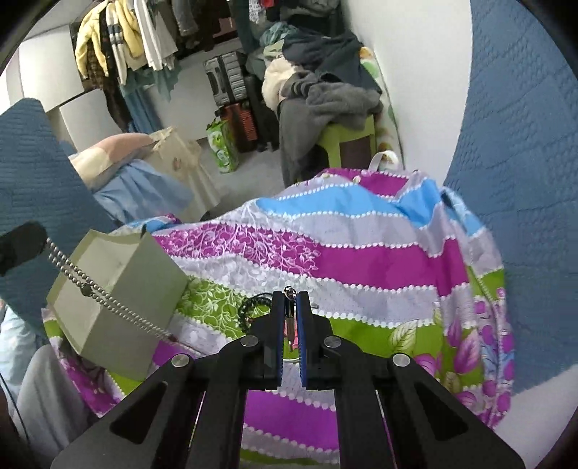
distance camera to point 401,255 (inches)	10.5
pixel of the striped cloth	361,259
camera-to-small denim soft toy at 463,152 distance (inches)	small denim soft toy not visible
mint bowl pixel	can't see any mint bowl
